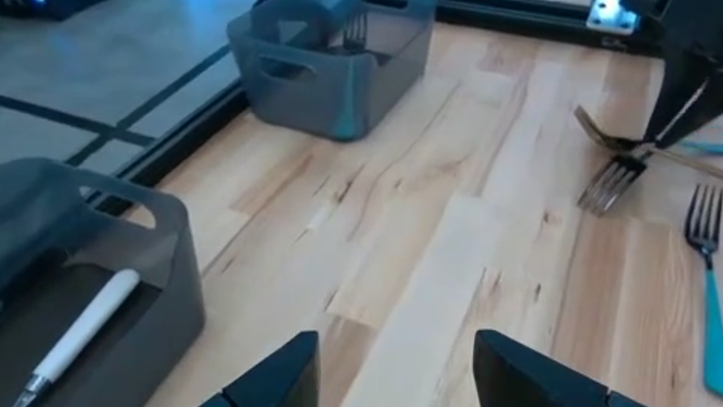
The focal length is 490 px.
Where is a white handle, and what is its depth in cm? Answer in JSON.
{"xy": [125, 279], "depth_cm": 31.4}
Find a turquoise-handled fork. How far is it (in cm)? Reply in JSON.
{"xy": [704, 216], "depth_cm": 36.5}
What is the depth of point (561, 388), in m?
0.076
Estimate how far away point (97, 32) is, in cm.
259.0
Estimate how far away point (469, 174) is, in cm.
40.4
